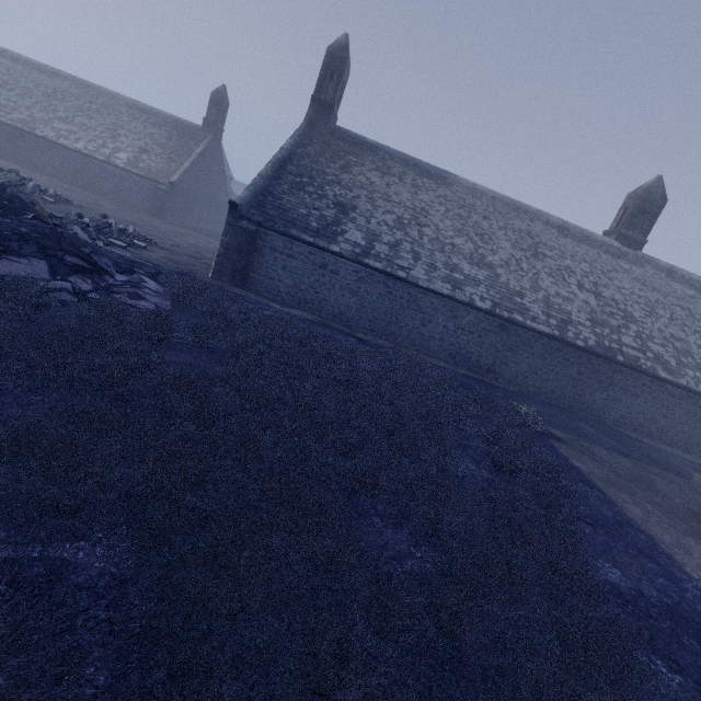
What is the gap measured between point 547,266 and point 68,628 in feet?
66.8

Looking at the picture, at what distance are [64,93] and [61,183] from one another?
10.4 m

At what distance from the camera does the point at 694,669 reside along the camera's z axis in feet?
13.4

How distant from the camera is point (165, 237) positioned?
843 inches

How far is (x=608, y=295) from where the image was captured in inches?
705

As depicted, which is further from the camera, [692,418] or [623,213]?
[623,213]

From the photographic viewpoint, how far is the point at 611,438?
45.6 ft

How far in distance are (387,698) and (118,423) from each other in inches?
137

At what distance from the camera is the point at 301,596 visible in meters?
2.79

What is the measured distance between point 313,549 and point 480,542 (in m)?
2.43

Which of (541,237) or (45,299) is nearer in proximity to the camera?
(45,299)

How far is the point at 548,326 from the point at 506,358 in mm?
2236

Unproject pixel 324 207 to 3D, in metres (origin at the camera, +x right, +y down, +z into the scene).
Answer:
(-1.16, -6.45, 15.83)

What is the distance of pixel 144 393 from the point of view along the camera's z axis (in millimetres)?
4836

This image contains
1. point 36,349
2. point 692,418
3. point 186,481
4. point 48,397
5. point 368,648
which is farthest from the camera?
point 692,418

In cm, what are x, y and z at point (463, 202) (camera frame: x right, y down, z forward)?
(608, -797, 1881)

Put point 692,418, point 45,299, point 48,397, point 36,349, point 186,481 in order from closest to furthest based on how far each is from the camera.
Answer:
point 186,481 → point 48,397 → point 36,349 → point 45,299 → point 692,418

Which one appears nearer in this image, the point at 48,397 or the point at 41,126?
the point at 48,397

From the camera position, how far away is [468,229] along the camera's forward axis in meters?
17.6

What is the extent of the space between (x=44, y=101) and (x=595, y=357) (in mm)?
45939

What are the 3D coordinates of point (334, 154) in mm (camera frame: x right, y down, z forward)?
(-811, -9988, 17906)

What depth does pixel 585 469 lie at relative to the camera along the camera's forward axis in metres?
9.32

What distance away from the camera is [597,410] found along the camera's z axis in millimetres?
16359
